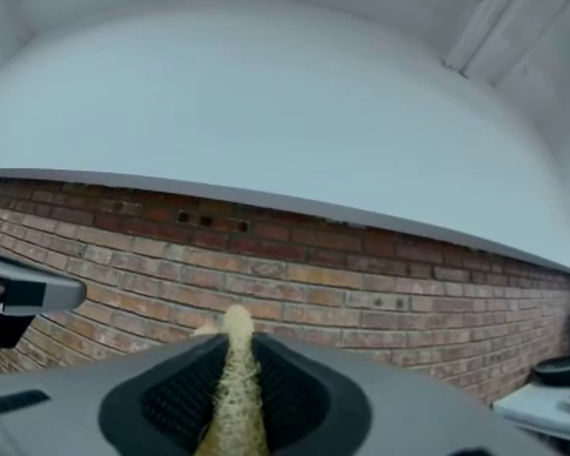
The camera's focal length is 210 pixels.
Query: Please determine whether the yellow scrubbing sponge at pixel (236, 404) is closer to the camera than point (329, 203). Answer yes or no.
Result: yes
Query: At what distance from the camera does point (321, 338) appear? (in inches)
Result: about 22.2 inches
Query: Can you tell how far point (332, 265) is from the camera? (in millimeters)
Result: about 641 millimeters
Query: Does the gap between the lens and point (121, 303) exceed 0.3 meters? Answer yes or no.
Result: yes
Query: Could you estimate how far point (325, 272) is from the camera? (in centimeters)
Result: about 62.9 centimeters
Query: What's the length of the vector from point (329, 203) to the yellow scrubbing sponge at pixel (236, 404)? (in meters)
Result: about 0.508 meters
